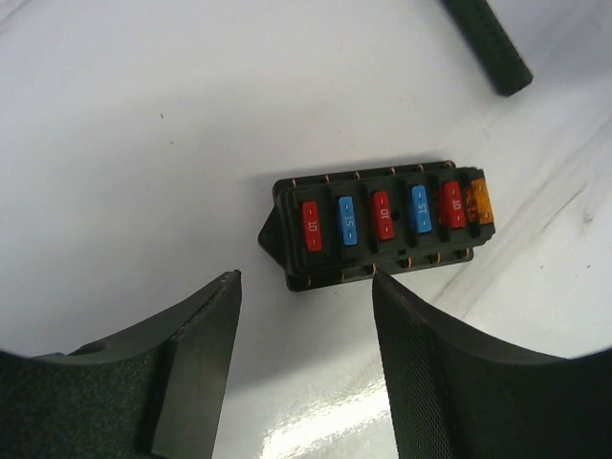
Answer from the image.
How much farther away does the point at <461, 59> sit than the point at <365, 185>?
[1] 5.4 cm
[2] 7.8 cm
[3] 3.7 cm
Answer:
3
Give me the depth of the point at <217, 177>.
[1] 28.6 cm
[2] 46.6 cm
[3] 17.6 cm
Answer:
3
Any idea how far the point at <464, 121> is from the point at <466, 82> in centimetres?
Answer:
2.2 cm
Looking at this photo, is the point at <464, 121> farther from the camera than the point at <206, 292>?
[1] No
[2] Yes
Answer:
2
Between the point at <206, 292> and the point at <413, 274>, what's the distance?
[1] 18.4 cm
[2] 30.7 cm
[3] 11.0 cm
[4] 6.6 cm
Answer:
3
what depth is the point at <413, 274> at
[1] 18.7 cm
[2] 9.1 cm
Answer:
1
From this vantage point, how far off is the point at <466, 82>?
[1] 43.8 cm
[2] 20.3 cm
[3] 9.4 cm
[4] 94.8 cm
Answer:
2
